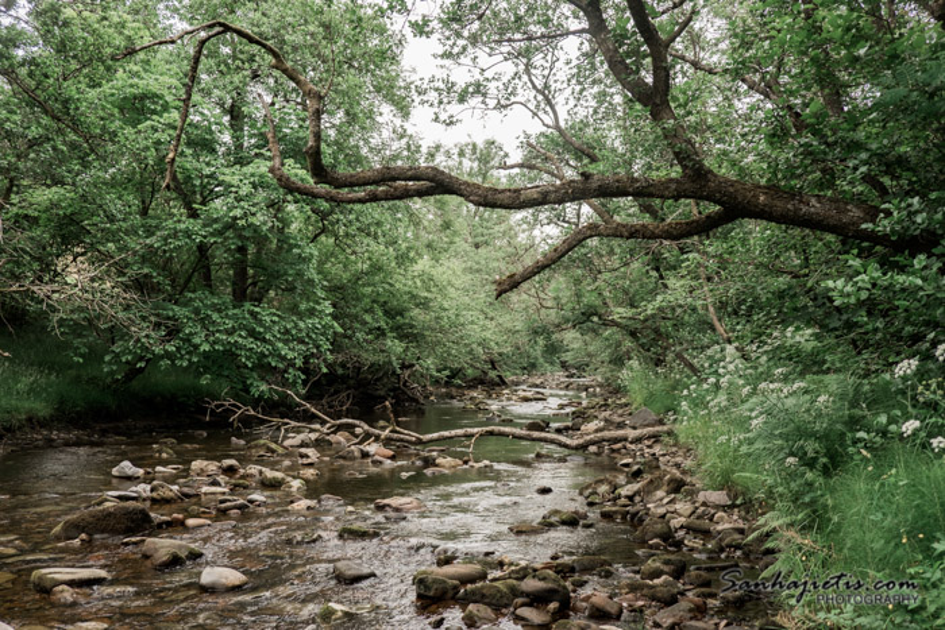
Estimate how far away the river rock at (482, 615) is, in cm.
545.7
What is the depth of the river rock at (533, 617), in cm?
544.5
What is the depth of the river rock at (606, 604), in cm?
548.4
